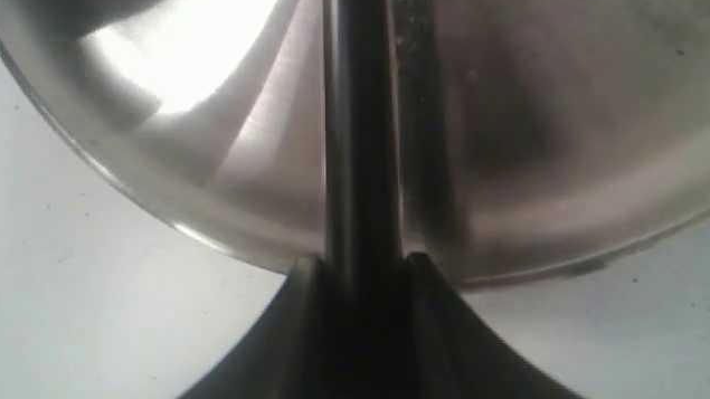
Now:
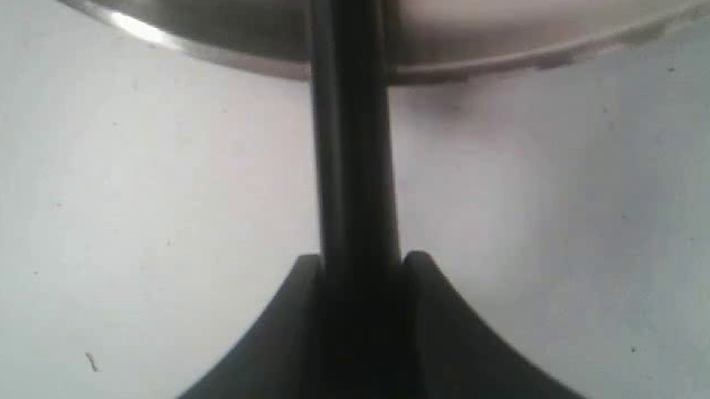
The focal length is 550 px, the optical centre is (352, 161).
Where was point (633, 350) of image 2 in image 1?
out of view
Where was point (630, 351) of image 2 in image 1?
out of view
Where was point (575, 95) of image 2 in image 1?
[562, 306]
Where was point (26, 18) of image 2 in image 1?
[149, 239]
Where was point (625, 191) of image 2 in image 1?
[614, 386]
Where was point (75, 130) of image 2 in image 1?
[174, 322]
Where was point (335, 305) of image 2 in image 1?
on the gripper
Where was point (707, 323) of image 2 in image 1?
out of view
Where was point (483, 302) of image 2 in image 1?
out of view
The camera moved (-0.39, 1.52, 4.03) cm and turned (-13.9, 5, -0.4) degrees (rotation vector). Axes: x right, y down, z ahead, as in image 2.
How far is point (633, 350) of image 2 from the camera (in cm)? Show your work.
In image 1: out of view, so can't triangulate
Depth by eye: about 13.1 cm
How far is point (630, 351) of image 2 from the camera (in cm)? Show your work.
In image 1: out of view, so can't triangulate
Depth by eye: about 13.1 cm
